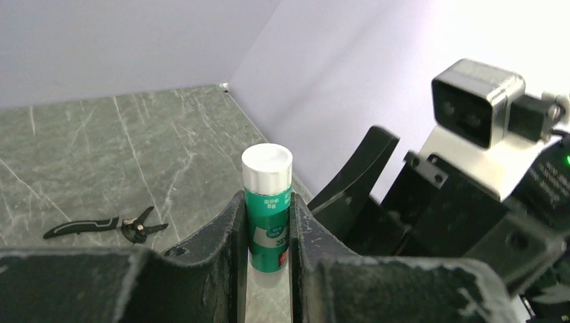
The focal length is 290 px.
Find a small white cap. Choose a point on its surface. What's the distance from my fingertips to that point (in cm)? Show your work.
Where the fingertips would meet: pixel (272, 197), depth ~ 14.9 cm
Small white cap: pixel (266, 158), depth ~ 11.0 cm
Forward = object depth - fingertip depth = 11.0 - 14.9 = -3.9 cm
Right of the fingertips ~ -0.1 cm
Down from the fingertips ~ -1.9 cm
Distance = sqrt(forward**2 + right**2 + down**2) = sqrt((-3.9)**2 + (-0.1)**2 + (-1.9)**2) = 4.3 cm
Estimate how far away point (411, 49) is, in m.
0.649
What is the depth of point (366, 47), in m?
0.696
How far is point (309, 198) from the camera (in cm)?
84.1
